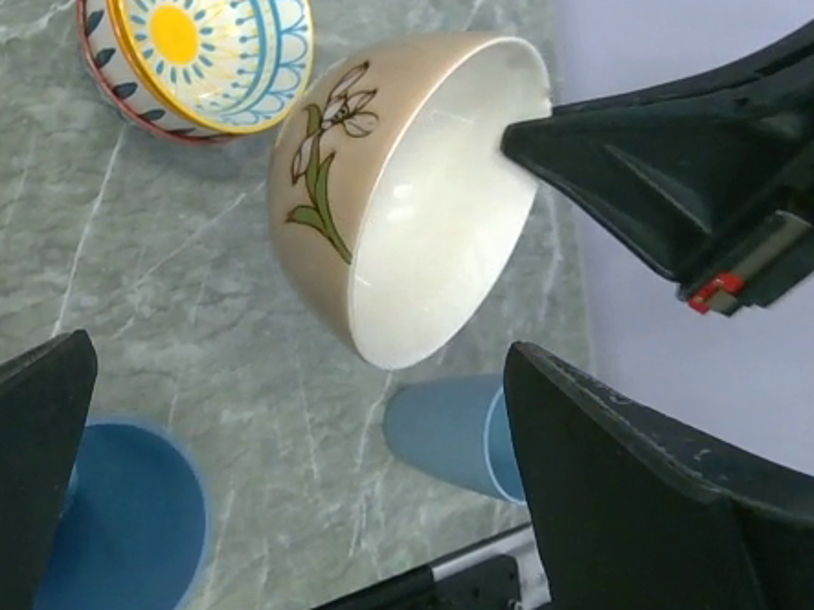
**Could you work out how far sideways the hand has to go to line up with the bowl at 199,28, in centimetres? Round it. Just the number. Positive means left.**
7

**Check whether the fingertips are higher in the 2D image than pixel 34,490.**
Yes

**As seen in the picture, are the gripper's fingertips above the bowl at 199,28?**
No

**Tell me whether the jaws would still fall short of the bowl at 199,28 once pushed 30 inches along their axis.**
No

